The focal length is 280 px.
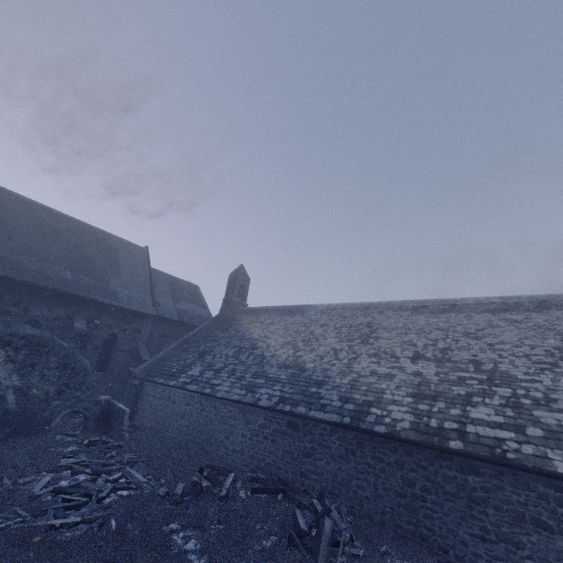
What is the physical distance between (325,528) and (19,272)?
18925mm

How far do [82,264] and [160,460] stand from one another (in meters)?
14.4

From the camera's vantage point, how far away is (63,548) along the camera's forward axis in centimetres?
567

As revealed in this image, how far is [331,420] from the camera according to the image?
978cm

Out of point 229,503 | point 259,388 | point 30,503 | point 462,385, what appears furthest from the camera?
point 259,388

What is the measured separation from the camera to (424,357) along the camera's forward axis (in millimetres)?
11352

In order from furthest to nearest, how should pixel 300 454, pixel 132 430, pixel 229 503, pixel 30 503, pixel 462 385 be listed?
pixel 132 430 → pixel 300 454 → pixel 462 385 → pixel 229 503 → pixel 30 503

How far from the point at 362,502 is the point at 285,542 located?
279 centimetres

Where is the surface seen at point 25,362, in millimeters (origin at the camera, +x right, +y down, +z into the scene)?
(-10872, 3462, 11977)

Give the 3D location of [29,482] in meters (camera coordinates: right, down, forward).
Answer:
(-7.62, 6.08, 8.51)

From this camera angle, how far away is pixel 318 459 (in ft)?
32.2

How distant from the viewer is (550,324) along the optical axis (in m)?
11.2

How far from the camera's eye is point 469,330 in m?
12.2

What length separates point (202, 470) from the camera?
33.2 ft

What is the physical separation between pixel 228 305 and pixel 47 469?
1555cm

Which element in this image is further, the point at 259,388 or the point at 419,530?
the point at 259,388

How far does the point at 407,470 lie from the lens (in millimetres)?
8211

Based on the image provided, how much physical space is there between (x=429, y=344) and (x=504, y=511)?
239 inches

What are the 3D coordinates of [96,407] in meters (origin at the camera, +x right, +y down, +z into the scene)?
(-9.01, 6.14, 13.70)

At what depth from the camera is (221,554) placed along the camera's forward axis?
6.28 metres

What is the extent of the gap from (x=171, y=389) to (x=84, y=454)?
523 centimetres

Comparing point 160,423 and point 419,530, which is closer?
point 419,530

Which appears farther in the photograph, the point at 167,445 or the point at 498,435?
the point at 167,445
